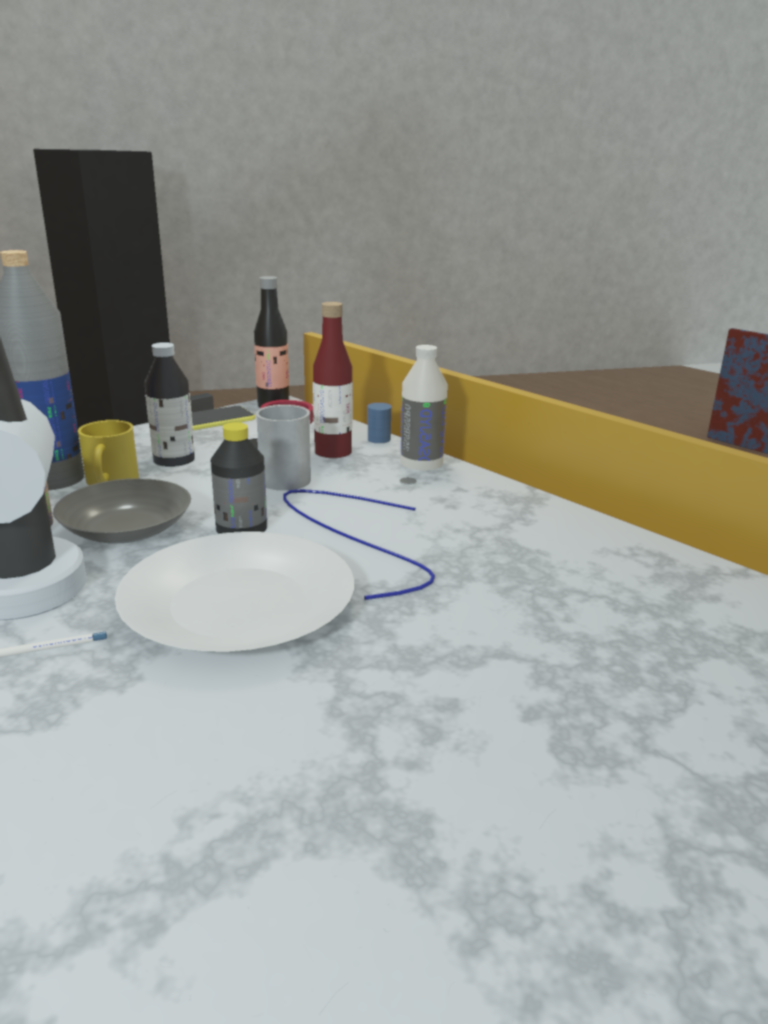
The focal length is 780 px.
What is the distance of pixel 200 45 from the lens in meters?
3.757

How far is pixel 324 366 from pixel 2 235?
344.2 cm

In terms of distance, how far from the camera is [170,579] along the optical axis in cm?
85.3

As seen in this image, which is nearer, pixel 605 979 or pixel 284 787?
pixel 605 979

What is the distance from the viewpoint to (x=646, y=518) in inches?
42.25

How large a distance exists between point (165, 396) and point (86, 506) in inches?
8.48

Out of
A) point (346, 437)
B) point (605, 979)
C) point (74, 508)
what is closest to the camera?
point (605, 979)

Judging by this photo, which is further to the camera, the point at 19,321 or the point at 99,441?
the point at 99,441

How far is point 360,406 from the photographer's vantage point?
4.809 ft

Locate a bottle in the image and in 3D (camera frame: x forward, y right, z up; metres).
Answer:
[238,483], at (0.933, -0.173, 0.034)

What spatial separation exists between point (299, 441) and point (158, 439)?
0.231 m

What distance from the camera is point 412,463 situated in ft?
3.879

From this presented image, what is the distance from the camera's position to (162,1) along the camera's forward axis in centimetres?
364.7

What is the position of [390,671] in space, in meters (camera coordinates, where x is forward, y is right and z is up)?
(0.725, 0.006, -0.147)

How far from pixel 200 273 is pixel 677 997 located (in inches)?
165.26

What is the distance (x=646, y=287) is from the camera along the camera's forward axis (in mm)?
4889

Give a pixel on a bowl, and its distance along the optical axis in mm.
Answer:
[122,509], 1021 mm

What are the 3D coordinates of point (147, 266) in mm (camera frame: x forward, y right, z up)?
(3261, -983, 1021)

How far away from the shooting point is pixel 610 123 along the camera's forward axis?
4.414 meters
